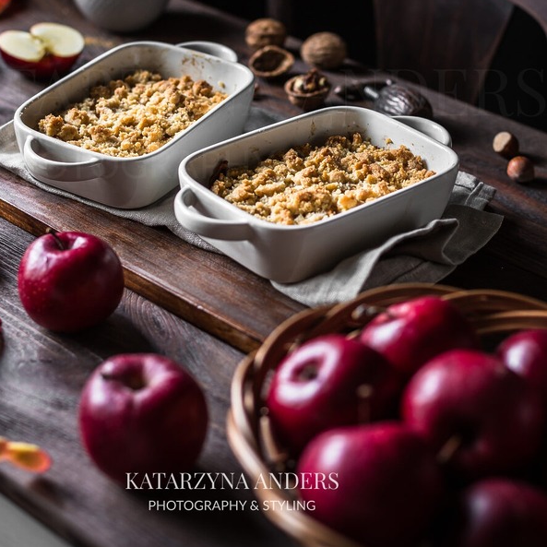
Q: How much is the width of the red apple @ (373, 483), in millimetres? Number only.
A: 76
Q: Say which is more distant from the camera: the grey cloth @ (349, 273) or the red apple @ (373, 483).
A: grey cloth
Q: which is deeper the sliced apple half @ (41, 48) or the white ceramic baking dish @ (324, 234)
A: sliced apple half
